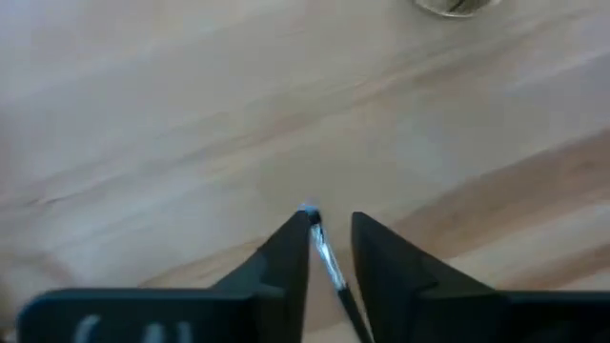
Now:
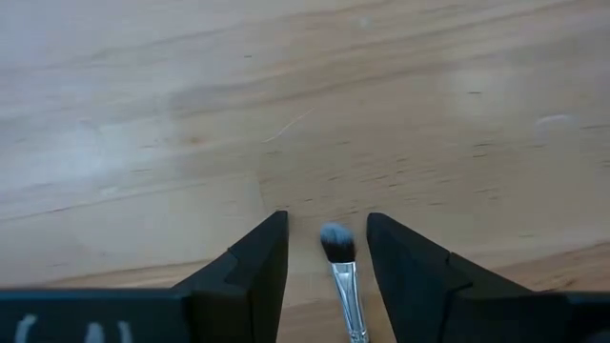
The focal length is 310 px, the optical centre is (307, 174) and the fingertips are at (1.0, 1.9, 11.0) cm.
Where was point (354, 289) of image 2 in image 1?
[329, 247]
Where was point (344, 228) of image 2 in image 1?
[314, 206]
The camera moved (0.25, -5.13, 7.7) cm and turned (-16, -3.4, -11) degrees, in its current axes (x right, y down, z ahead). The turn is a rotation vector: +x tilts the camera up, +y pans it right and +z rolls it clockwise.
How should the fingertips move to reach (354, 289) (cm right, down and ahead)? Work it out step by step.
Same point in image 1: (329, 247)
Lens distortion: small
Without the rotation = (329, 247) rotated by (16, 3.4, 11) degrees = (341, 164)
Disparity in y = 164 - 289 = -125 px
Pixels from centre = 164 - 174 = -10 px
Depth = (focal length * move down - pixels from centre * move ahead) / disparity = (310 * (-5.13) - (-10) * 7.7) / (-125) = (-1590.3 - (-77)) / (-125) = -1513.3 / (-125) = 12.1 cm
Right of the camera = (x - centre x) * depth / focal length = (354 - 307) * 12.1 / 310 = 1.8 cm
Down from the camera = (y - centre y) * depth / focal length = (289 - 174) * 12.1 / 310 = 4.5 cm
From the fingertips = (right, down, depth) - fingertips = (1.8, 4.5, 12.1) - (1.0, 1.9, 11.0) = (0.8, 2.6, 1.1) cm
If I closed now, would that point be between the fingertips? no
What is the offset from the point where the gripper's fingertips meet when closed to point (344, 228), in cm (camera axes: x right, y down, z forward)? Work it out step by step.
Same point in image 1: (314, 206)
Lens distortion: small
Without the rotation = (314, 206) rotated by (16, 3.4, 11) degrees = (335, 122)
Disparity in y = 122 - 228 = -106 px
Pixels from centre = 122 - 174 = -52 px
Depth = (focal length * move down - pixels from centre * move ahead) / disparity = (310 * (-5.13) - (-52) * 7.7) / (-106) = (-1590.3 - (-400.4)) / (-106) = -1189.9 / (-106) = 11.2 cm
Right of the camera = (x - centre x) * depth / focal length = (344 - 307) * 11.2 / 310 = 1.3 cm
Down from the camera = (y - centre y) * depth / focal length = (228 - 174) * 11.2 / 310 = 2.0 cm
From the fingertips = (right, down, depth) - fingertips = (1.3, 2.0, 11.2) - (1.0, 1.9, 11.0) = (0.3, 0.1, 0.2) cm
If I closed now, would that point be between the fingertips? yes
